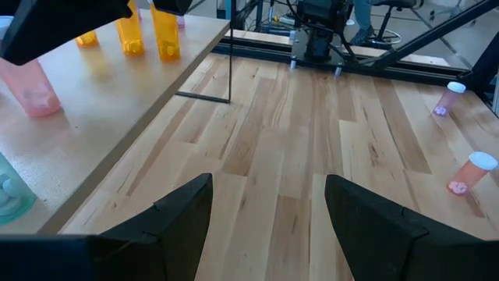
**Question:** If you stood in front of the camera looking at it, would the pink white-capped medicine bottle @ (25, 79) be on your left?
(a) no (b) yes
**Answer:** (a) no

**Question:** At a constant speed, which of the white cap @ (482, 160) or the pink white-capped medicine bottle @ (25, 79) would the camera reach sooner if heading straight for it?
(a) the white cap (b) the pink white-capped medicine bottle
**Answer:** (b) the pink white-capped medicine bottle

**Question:** Would moving the gripper right in the camera's view bring it closer to the pink white-capped medicine bottle @ (25, 79)?
(a) no (b) yes
**Answer:** (a) no

